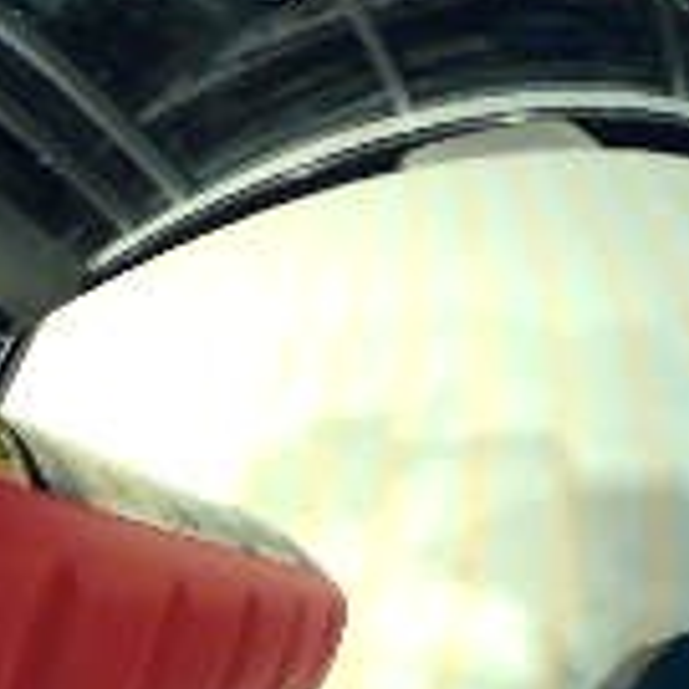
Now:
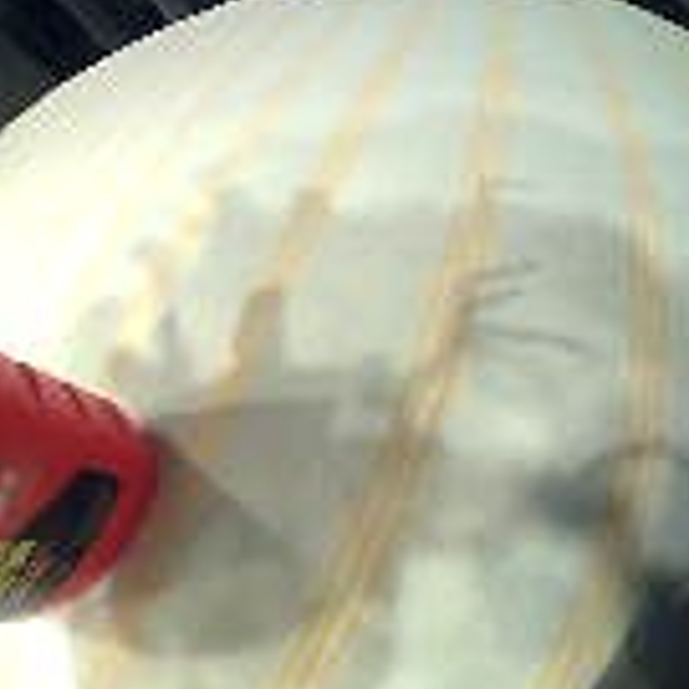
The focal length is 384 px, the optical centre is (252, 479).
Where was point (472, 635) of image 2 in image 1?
out of view
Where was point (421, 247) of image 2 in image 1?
[444, 553]
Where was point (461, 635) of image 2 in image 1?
out of view
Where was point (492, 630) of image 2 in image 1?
out of view
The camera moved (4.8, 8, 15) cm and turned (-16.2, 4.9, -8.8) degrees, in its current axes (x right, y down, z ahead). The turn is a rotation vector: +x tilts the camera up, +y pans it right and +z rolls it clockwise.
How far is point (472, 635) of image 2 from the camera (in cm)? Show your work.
In image 1: out of view, so can't triangulate
Estimated depth ≈ 8.8 cm
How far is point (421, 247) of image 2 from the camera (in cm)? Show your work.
In image 1: (444, 553)
Lens distortion: too large to triangulate
Estimated depth ≈ 11.7 cm
